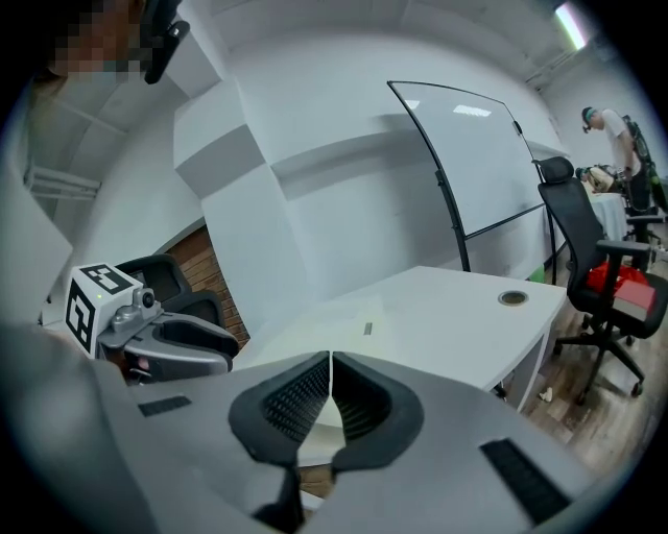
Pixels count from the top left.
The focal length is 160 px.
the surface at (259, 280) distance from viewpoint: 687 millimeters
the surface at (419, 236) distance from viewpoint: 868 millimeters
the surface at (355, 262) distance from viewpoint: 869 millimeters
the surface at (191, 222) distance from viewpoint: 688 millimeters
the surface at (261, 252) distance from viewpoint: 674 millimeters
